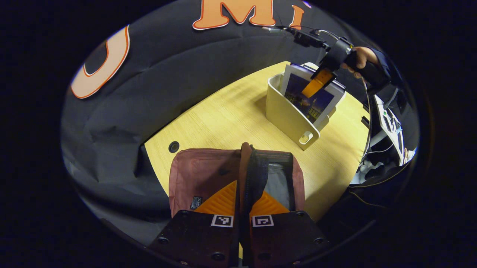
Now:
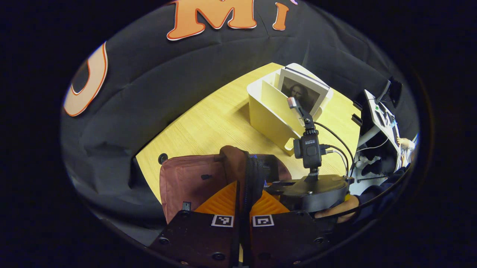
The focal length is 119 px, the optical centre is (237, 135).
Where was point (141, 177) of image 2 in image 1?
[148, 166]
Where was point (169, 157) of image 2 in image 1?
[181, 146]
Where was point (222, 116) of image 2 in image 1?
[238, 107]
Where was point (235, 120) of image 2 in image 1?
[250, 112]
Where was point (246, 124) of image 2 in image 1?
[261, 116]
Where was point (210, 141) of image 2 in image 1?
[225, 131]
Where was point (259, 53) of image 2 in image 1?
[275, 50]
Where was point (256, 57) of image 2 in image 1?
[272, 54]
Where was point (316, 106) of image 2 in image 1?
[330, 105]
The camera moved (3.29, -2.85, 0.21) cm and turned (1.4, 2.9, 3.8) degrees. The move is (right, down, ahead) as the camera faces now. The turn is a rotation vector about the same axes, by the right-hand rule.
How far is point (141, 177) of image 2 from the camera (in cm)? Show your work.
Same point in image 1: (148, 166)
Lens distortion: too large to triangulate
Depth by eye ≈ 38.7 cm
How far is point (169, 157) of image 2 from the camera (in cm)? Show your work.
Same point in image 1: (181, 146)
Lens distortion: too large to triangulate
Depth by eye ≈ 42.1 cm
